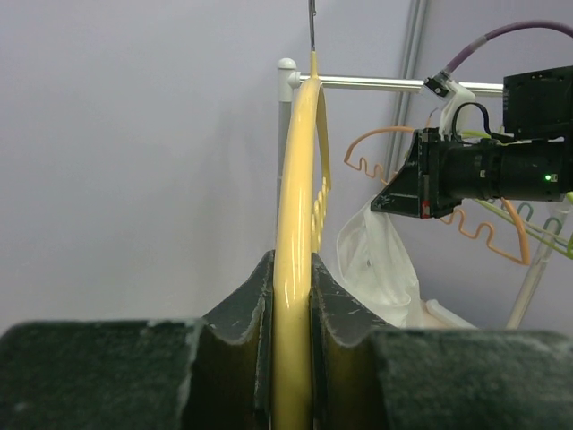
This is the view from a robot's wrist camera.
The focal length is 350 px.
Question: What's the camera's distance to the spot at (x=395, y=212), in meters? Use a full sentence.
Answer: The camera sees the spot at (x=395, y=212) at a depth of 0.439 meters.

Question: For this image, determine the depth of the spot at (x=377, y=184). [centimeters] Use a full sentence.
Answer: Relative to the camera, the spot at (x=377, y=184) sits at a depth of 101.6 centimeters.

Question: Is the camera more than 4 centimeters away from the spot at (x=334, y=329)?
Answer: Yes

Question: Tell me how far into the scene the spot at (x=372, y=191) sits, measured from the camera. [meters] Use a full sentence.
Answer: The spot at (x=372, y=191) is at a depth of 1.013 meters.

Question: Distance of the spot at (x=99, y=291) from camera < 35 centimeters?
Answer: No

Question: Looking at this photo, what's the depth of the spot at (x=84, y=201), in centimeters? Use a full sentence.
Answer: In this image, the depth of the spot at (x=84, y=201) is roughly 57.5 centimeters.

